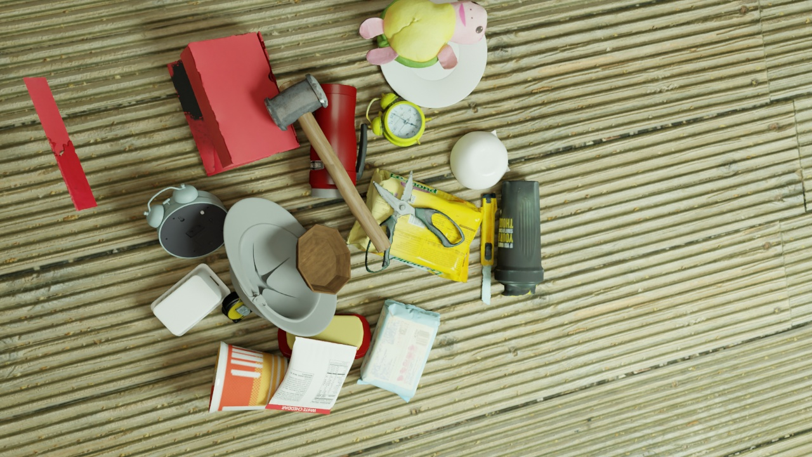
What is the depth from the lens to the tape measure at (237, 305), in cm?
106.9
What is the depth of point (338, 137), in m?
1.017
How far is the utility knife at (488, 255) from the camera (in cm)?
115.9
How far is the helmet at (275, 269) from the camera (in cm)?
104.1
